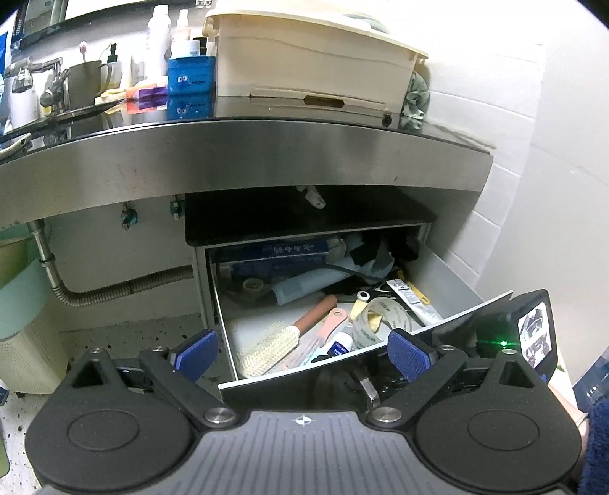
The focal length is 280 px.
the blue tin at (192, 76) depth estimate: 44 cm.
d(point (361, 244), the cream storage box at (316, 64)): 35 cm.
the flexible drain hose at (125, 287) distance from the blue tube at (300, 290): 45 cm.
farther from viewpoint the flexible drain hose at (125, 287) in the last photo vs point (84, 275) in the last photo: Point (84, 275) in the last photo.
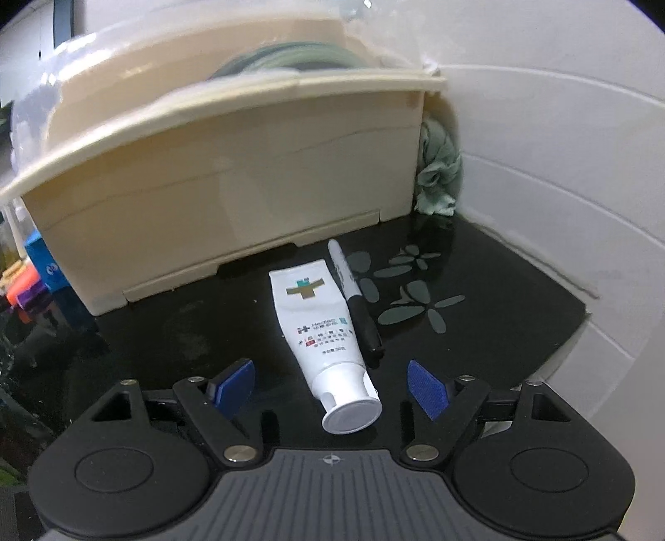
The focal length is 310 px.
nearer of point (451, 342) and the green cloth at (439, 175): Point (451, 342).
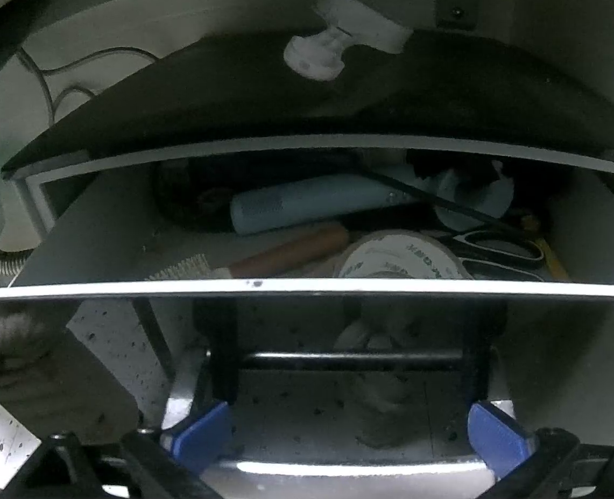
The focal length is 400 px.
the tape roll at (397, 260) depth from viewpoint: 27 cm.
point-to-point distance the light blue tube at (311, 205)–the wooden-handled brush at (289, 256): 6 cm.
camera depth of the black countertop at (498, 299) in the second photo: 22 cm.
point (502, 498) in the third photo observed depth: 6 cm.
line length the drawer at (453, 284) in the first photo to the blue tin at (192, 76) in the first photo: 62 cm.
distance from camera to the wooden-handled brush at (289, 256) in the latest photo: 32 cm.
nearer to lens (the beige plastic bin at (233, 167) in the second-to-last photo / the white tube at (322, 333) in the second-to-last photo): The white tube.
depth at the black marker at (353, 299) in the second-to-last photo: 22 cm.
